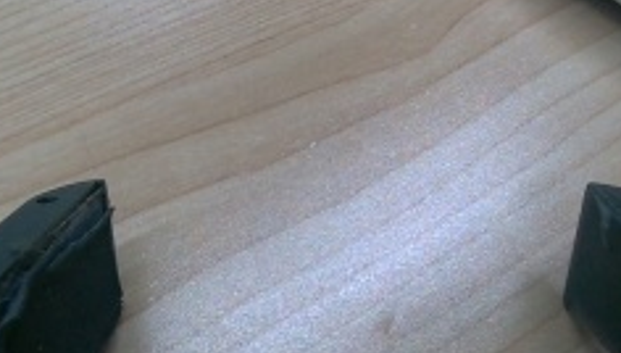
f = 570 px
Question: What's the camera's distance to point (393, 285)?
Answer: 10.4 centimeters

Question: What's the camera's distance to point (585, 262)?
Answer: 8.8 centimeters

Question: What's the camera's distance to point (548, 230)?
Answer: 11.0 centimeters

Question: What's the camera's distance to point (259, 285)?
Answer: 10.3 centimeters

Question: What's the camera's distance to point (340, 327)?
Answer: 10.0 centimeters

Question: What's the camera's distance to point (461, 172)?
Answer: 11.6 centimeters

